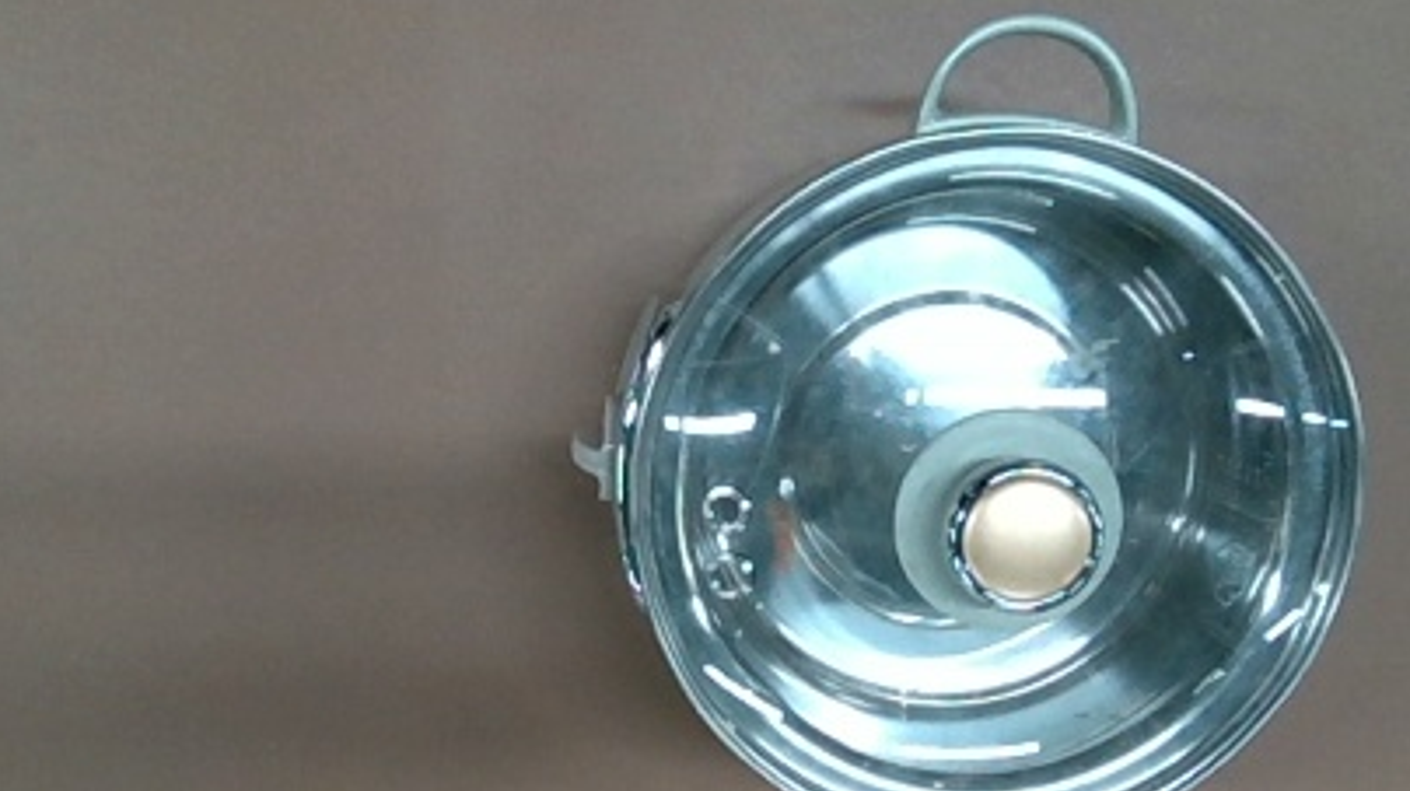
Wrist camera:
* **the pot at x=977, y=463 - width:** 24 cm.
